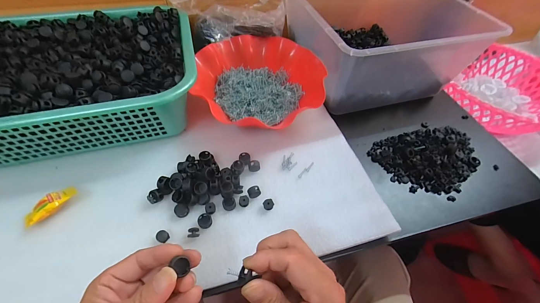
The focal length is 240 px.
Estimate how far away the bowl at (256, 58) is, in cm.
42.6
